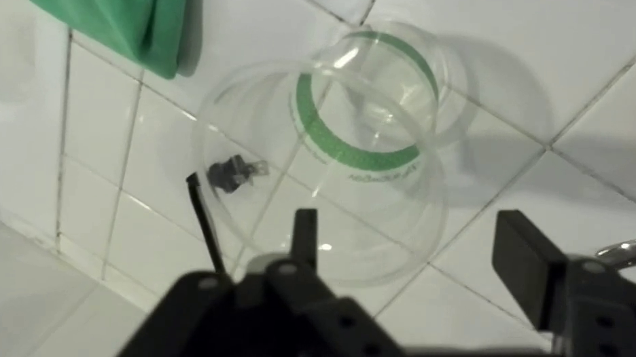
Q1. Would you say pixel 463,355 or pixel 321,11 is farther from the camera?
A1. pixel 321,11

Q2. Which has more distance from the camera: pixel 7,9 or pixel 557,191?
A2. pixel 7,9

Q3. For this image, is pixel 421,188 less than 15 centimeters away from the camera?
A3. no

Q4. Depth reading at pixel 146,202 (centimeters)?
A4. 39 centimeters

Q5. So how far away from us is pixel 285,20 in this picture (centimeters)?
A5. 26 centimeters

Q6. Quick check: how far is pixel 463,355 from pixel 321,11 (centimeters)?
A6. 20 centimeters

